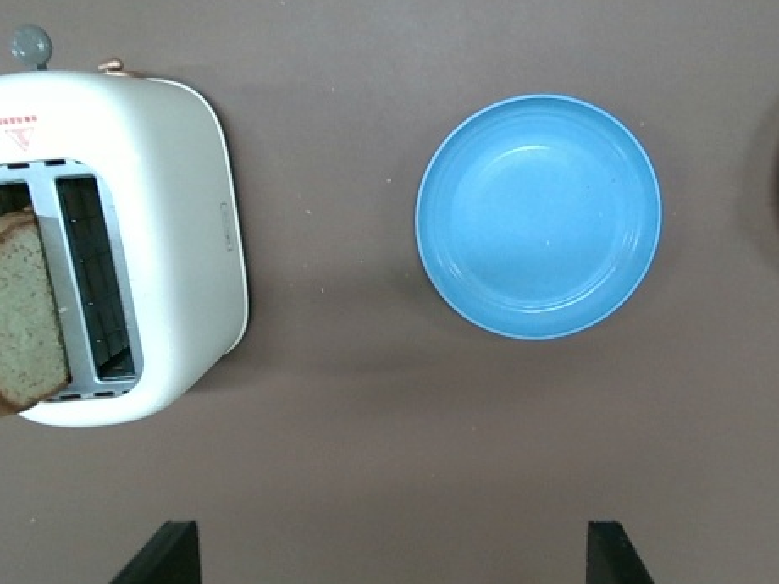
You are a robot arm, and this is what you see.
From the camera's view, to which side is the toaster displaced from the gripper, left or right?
left

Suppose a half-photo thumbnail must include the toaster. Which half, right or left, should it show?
left

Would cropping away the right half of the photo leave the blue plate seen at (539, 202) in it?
no

